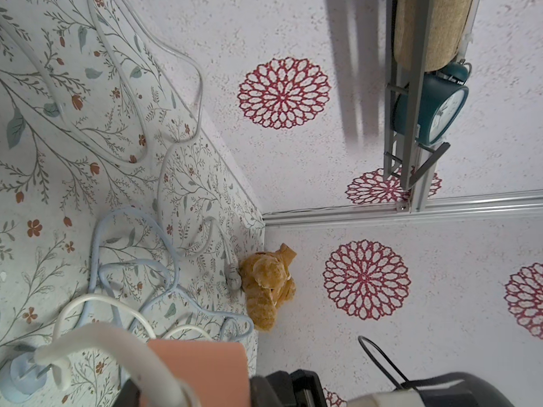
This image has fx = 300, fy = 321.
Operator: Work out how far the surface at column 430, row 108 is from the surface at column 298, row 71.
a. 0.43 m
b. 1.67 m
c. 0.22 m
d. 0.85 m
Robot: c. 0.22 m
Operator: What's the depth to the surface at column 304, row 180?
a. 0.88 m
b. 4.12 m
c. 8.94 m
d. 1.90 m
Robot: a. 0.88 m
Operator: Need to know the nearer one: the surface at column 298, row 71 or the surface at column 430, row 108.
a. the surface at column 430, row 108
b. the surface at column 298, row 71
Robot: a. the surface at column 430, row 108
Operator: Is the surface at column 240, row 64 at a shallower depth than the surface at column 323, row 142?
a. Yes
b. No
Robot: a. Yes
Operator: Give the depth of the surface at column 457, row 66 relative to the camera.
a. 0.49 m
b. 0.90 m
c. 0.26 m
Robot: a. 0.49 m
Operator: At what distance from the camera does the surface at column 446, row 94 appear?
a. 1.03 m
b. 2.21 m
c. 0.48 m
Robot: c. 0.48 m
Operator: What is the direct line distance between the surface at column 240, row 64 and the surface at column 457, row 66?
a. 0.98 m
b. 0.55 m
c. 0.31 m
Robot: c. 0.31 m
